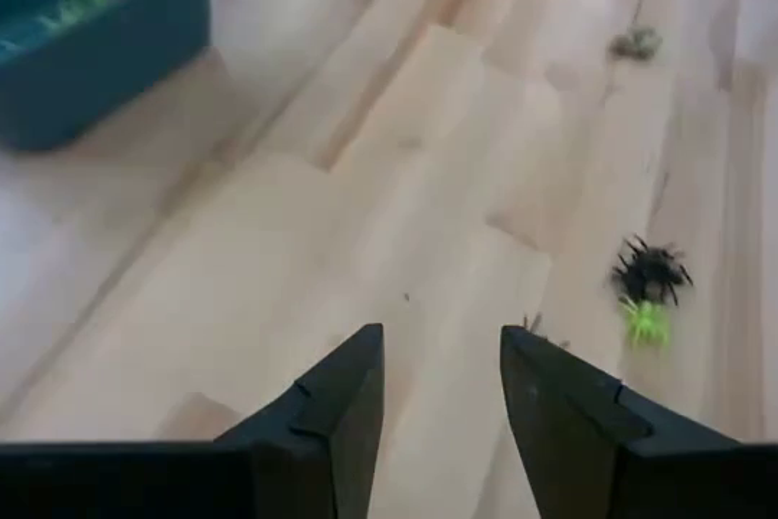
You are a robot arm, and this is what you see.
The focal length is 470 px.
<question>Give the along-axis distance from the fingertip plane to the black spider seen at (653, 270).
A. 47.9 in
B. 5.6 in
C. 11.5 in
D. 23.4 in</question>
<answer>B</answer>
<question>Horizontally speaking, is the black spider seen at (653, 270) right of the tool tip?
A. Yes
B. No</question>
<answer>A</answer>
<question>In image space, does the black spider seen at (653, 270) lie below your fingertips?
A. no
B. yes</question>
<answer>A</answer>
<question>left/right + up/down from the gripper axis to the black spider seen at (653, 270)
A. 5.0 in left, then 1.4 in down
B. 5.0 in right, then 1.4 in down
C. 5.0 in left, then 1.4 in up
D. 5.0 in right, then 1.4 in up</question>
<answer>B</answer>
